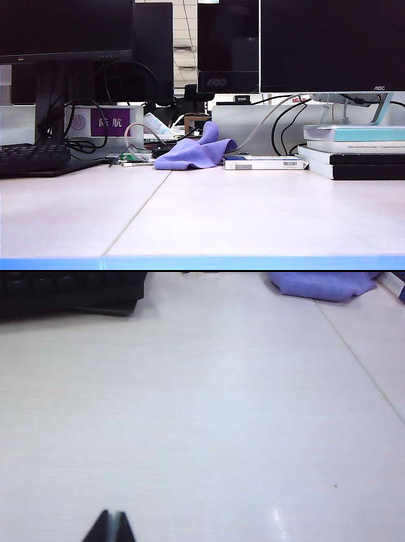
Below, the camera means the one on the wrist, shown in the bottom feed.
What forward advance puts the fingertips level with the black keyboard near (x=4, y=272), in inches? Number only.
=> 12.5
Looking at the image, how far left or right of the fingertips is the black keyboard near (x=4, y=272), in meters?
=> 0.143 left
